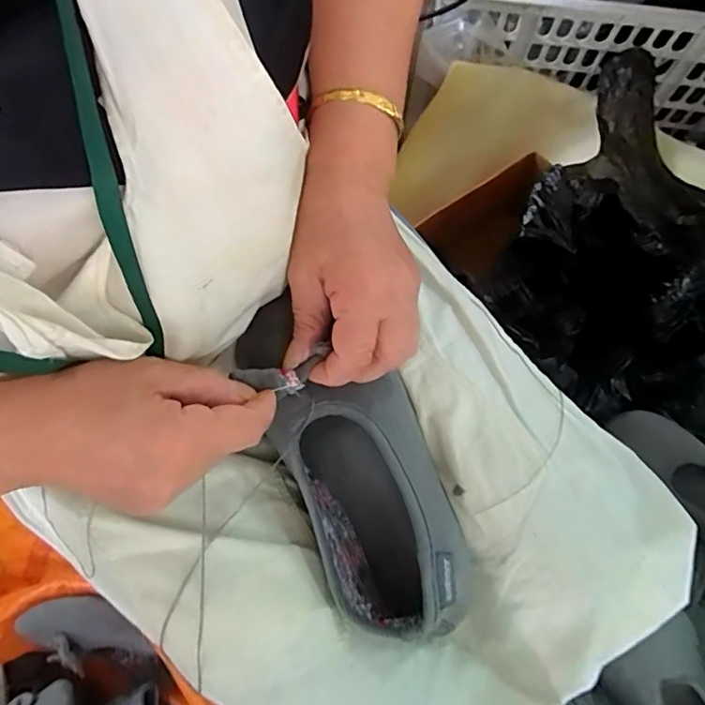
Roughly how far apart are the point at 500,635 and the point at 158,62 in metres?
0.395

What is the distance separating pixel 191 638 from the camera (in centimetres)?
32.5

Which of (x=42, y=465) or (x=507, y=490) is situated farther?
(x=507, y=490)

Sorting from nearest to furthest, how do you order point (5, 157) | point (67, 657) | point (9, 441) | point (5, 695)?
point (5, 157), point (9, 441), point (67, 657), point (5, 695)

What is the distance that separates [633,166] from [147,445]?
28.15 inches

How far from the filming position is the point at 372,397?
0.335m

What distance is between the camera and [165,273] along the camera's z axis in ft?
0.787

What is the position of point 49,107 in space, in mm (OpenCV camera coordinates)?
(-100, -81, 177)

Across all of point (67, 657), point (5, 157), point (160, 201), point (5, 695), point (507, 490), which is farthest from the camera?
point (5, 695)

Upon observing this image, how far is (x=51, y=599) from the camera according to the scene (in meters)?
0.611

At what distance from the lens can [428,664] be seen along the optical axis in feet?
1.148

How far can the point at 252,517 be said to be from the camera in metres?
0.350

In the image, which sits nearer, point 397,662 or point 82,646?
point 397,662

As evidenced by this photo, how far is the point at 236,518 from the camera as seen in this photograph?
34.5 centimetres

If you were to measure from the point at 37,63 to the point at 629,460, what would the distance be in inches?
16.22

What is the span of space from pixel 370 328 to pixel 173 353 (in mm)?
107

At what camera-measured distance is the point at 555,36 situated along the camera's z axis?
2.379 feet

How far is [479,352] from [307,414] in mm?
130

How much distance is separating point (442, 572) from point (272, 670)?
0.118 m

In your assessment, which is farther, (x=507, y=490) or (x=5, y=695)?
(x=5, y=695)

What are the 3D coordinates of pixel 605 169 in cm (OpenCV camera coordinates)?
(31.7, -23.0, 67.0)

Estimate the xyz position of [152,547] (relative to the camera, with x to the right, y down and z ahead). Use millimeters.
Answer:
(-126, 122, 336)

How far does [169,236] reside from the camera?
8.93 inches
